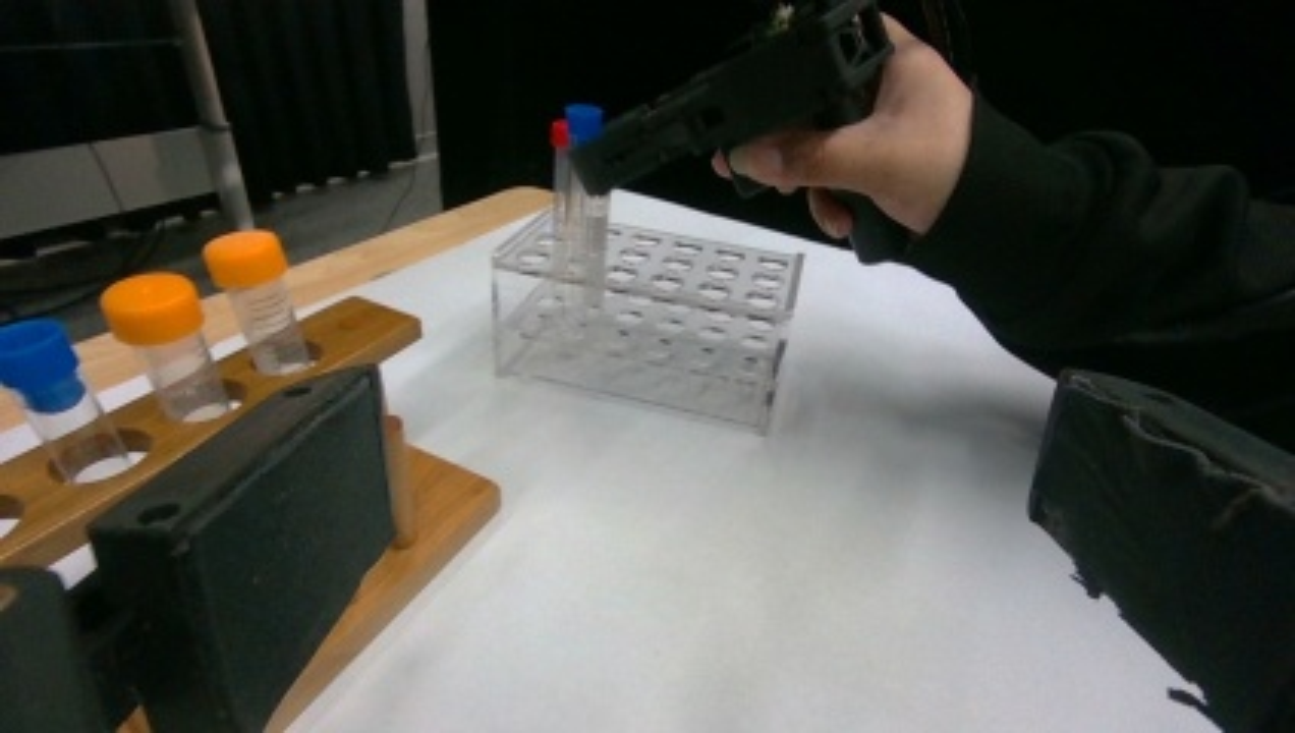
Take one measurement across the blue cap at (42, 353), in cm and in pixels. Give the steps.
True span ≈ 2.3 cm
Edge pixels: (42, 319), (42, 410)
Apparent span = 410 - 319 = 91 px
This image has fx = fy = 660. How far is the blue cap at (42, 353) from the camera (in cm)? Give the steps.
Depth = focal length · true span / apparent span = 660 · 2.3 / 91 = 16.7 cm
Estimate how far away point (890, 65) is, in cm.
26.1
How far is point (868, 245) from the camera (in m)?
0.30
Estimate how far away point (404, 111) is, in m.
2.46
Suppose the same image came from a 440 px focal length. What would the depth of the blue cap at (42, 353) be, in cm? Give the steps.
Depth = focal length · true span / apparent span = 440 · 2.3 / 91 = 11.1 cm
